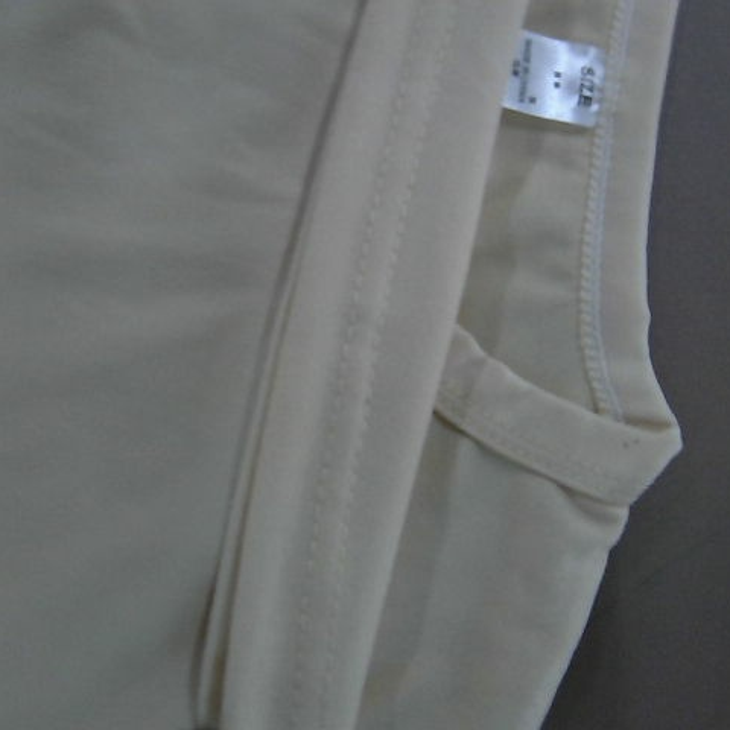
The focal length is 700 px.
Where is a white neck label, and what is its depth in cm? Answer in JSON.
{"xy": [555, 79], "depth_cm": 16.4}
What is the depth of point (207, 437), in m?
0.144
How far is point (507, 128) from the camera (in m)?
0.161
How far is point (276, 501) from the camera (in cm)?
14.2
